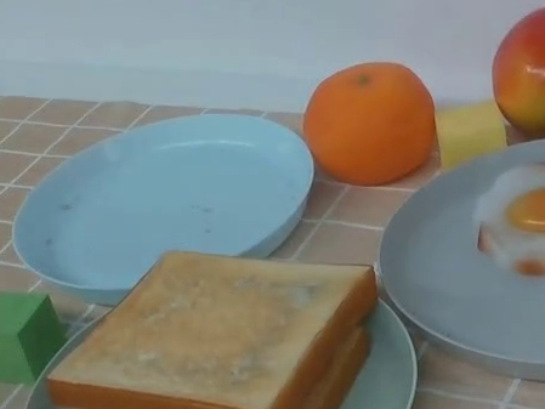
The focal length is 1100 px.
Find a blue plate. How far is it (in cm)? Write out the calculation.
Pixel: (194, 185)
Opposite edges: (16, 249), (310, 158)
Apparent size = sqrt((310 - 16)**2 + (249 - 158)**2) = 308 px
True size ~ 18.5 cm
Distance from the camera = focal length * true size / apparent size = 1100 * 18.5 / 308 = 66.1 cm
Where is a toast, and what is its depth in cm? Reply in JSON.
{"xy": [205, 357], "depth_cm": 48.1}
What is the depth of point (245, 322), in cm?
49.7
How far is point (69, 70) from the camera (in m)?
0.888
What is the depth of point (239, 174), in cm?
69.0
